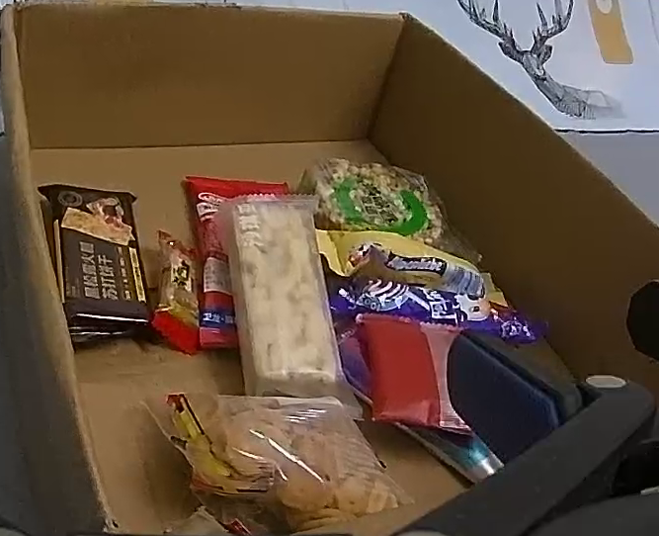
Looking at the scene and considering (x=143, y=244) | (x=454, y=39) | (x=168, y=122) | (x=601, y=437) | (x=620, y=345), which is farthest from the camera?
(x=454, y=39)

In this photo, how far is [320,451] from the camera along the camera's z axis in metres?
0.308

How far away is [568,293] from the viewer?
389 mm

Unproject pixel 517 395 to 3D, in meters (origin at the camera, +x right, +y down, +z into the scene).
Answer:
(0.029, 0.020, 0.111)

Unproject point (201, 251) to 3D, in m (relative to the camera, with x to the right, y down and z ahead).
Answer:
(-0.071, -0.009, 0.406)

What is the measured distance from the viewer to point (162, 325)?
14.08 inches

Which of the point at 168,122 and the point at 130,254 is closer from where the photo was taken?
the point at 130,254

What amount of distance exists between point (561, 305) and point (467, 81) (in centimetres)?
14.9

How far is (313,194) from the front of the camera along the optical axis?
468mm

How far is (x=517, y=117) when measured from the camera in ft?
1.338

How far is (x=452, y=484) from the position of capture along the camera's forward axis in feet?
1.104

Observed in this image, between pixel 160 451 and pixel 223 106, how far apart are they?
0.831ft

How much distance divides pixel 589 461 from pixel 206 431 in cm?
24.4

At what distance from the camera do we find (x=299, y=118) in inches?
20.21

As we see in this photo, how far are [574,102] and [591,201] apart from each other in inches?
18.88

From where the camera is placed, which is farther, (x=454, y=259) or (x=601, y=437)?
(x=454, y=259)

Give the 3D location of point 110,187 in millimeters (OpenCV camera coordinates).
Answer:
(-135, -49, 439)

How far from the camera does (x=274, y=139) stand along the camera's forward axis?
518 mm

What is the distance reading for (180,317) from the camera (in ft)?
1.186

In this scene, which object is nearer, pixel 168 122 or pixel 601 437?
pixel 601 437

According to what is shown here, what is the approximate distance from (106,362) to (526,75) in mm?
608

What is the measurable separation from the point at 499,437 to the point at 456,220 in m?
0.366

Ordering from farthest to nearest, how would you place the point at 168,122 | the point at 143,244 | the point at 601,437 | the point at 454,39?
the point at 454,39
the point at 168,122
the point at 143,244
the point at 601,437
